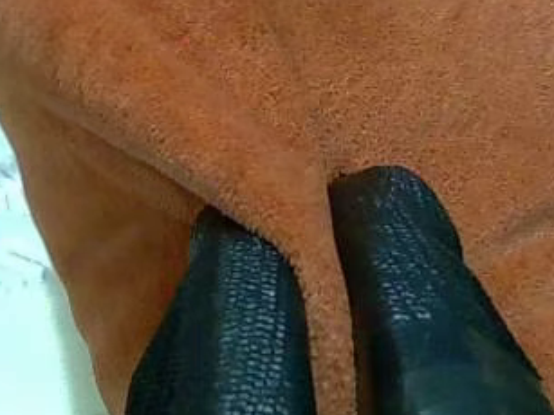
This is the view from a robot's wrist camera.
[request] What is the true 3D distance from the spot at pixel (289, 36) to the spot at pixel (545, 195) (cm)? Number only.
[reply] 4.4
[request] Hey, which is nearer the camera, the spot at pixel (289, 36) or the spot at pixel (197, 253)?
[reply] spot at pixel (197, 253)
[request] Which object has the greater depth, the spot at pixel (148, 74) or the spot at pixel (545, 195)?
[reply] spot at pixel (545, 195)
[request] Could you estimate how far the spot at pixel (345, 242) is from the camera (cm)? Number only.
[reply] 7.2
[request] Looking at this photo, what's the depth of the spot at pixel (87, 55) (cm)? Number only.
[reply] 8.5
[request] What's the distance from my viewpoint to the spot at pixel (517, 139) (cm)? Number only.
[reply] 10.8
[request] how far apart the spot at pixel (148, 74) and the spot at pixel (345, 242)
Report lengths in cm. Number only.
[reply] 3.0
